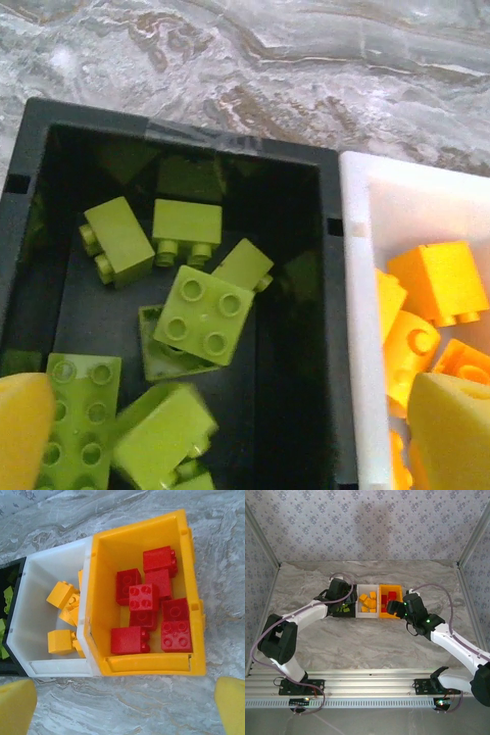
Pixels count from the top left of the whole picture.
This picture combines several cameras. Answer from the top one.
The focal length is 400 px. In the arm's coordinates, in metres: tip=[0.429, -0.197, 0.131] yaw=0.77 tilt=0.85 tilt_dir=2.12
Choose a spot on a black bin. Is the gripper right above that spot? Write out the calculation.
Black bin: pixel (1, 275)
Where the gripper would land: (184, 399)
Offset right in the picture ≈ -0.063 m
Offset up in the picture ≈ 0.034 m
Picture right, in the arm's axes = (cos(yaw), sin(yaw)) = (cos(0.77), sin(0.77)) = (0.718, 0.696)
Picture up, in the arm's axes = (-sin(yaw), cos(yaw)) = (-0.696, 0.718)
Move = offset right × picture right + offset up × picture up = -0.063 × (0.718, 0.696) + 0.034 × (-0.696, 0.718) = (-0.069, -0.019) m
New position = tip + move = (0.429, -0.197) + (-0.069, -0.019) = (0.360, -0.216) m
Distance to move = √((-0.069)² + (-0.019)²) = 0.072 m
Lined up (within 0.02 m)? 0.072 ≥ 0.02, so no
